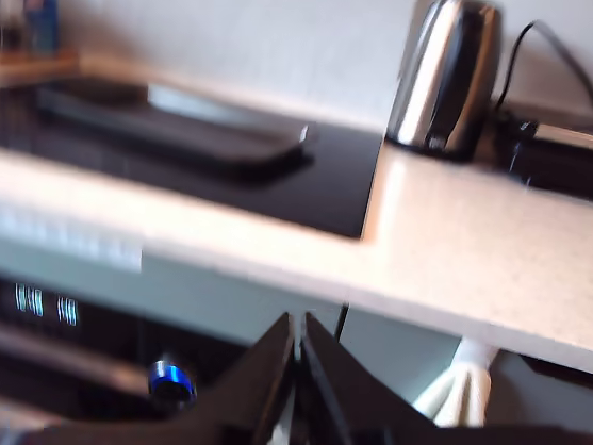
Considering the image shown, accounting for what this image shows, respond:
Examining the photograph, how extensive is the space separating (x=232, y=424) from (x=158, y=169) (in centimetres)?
48.1

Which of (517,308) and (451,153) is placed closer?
(517,308)

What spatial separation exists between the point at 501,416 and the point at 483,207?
0.261 meters

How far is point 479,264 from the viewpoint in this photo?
41.5 centimetres

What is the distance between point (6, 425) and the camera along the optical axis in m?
0.481

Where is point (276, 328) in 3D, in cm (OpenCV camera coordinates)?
(-0.5, 2.6, 11.8)

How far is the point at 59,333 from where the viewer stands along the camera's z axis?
48.1 cm

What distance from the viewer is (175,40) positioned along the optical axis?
98.4 cm

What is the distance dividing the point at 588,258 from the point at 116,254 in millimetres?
436

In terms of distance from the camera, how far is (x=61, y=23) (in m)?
1.026

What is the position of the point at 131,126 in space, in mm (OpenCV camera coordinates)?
(-217, -127, 635)

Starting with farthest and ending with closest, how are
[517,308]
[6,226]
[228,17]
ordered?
[228,17] → [6,226] → [517,308]

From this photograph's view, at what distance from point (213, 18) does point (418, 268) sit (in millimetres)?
759

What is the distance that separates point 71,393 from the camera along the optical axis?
507 millimetres

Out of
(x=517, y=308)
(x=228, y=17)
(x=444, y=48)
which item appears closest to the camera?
(x=517, y=308)

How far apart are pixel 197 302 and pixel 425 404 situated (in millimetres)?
206

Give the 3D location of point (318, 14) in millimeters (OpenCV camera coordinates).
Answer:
(42, -392, 915)

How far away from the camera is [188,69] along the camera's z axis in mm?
1001

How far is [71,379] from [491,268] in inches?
16.67

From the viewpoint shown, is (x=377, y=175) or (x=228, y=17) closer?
(x=377, y=175)

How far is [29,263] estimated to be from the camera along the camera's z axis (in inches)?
17.88

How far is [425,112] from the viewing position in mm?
790

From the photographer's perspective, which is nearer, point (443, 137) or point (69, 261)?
point (69, 261)
